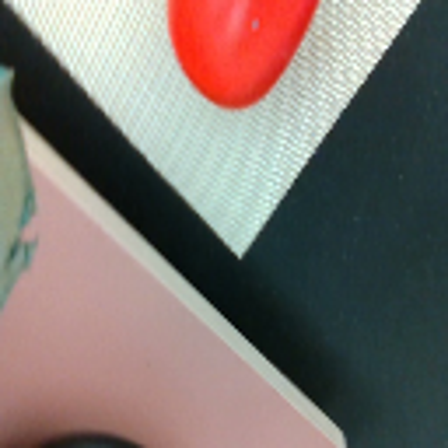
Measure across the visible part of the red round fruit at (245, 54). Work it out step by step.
Real span ≈ 3.8 cm
Edge pixels: (176, 54), (292, 54)
Span in pixels = 292 − 176 = 116 px
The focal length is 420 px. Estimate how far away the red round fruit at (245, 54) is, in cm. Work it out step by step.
Depth = focal length × real span / span in pixels = 420 × 3.8 / 116 = 13.8 cm
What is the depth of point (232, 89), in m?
0.142
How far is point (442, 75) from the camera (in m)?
0.171
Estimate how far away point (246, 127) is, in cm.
18.1
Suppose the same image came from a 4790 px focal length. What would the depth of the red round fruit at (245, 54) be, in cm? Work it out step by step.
Depth = focal length × real span / span in pixels = 4790 × 3.8 / 116 = 156.9 cm
